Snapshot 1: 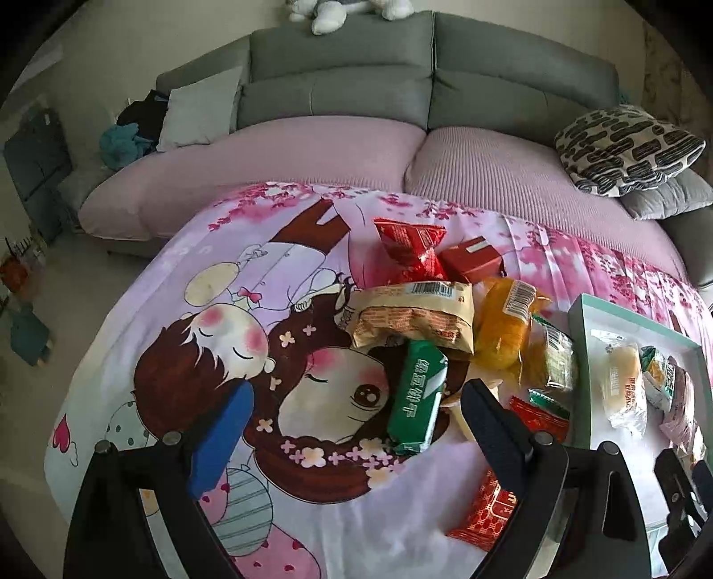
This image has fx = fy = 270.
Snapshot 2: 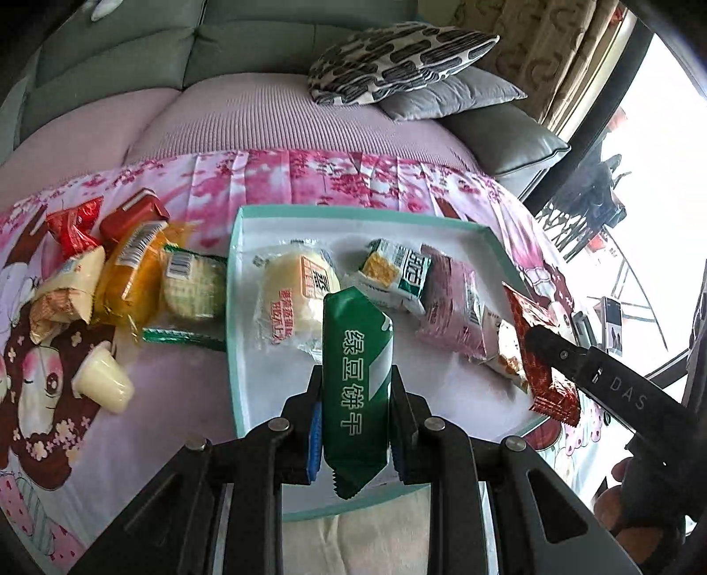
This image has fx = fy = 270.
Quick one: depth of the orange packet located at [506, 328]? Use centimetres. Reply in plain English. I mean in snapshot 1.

That's 17.7 cm.

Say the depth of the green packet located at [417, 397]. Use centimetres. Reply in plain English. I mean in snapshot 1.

15.2 cm or so.

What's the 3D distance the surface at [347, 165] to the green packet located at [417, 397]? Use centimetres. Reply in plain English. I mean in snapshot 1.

About 46.9 cm, straight-line.

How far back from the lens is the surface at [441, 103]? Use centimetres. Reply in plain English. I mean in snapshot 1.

68.1 cm, roughly.

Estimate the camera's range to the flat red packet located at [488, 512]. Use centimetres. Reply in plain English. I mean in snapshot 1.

12.5 cm.

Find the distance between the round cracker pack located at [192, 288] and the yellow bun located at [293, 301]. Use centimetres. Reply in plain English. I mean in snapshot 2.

About 7.5 cm.

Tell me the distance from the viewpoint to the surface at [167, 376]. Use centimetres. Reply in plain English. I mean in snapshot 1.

I'd estimate 19.6 cm.

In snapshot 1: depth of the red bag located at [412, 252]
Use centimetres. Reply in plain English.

Approximately 22.7 cm.

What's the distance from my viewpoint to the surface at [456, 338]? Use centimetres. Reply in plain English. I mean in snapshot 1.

The surface at [456, 338] sits about 17.5 cm away.

